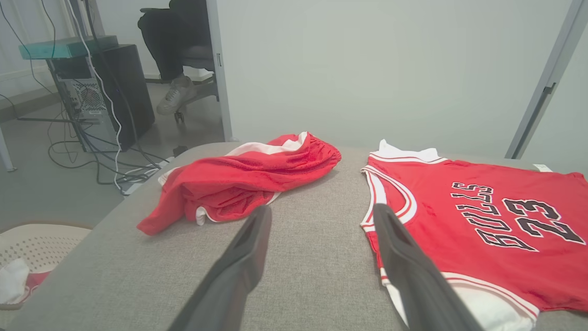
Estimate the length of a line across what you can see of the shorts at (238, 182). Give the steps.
Physical size ≈ 27.1 cm
Opposite edges: (151, 213), (336, 149)
Size in pixels = sqrt((336 - 151)^2 + (213 - 149)^2) = 196 px
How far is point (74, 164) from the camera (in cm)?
122.5
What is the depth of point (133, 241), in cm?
30.3
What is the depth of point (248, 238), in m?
0.087
